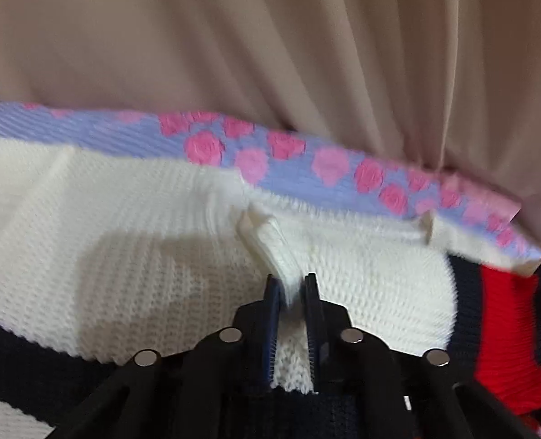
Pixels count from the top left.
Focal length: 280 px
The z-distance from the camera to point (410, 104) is 9 inches.
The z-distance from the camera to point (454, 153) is 10 inches.
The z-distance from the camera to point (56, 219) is 5 inches.
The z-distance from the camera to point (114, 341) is 4 inches.
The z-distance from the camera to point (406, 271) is 7 inches.
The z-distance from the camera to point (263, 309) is 4 inches.
